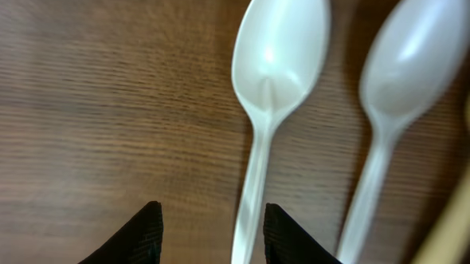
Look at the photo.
* **pre-approach end effector alignment for the white spoon at (x=281, y=45):** 1 inch to the right; 2 inches up.
